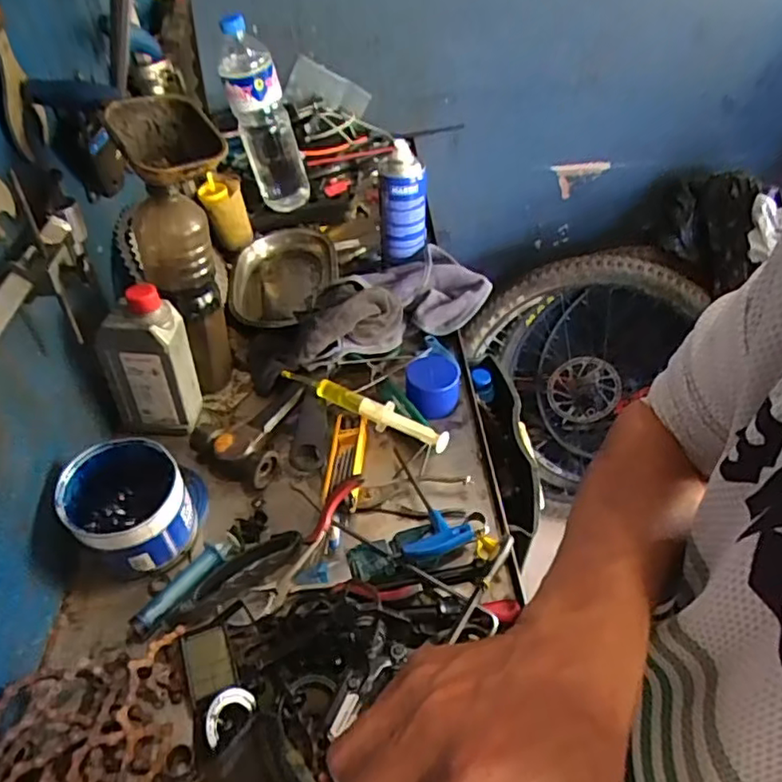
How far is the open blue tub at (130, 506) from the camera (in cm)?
57.3
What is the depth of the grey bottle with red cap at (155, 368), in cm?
65.9
